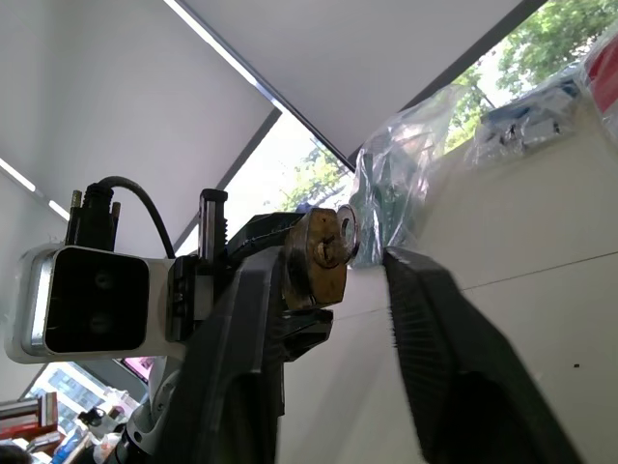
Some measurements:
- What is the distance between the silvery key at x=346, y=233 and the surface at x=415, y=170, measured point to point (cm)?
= 52.0
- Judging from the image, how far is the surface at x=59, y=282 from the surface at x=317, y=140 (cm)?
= 82.8
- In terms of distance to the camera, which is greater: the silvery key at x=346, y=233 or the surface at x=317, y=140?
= surface at x=317, y=140
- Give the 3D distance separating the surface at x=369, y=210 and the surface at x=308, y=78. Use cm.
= 39.1
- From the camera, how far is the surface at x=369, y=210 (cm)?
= 59.1
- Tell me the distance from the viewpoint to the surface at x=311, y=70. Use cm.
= 81.0
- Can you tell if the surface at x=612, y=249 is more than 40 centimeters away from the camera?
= no
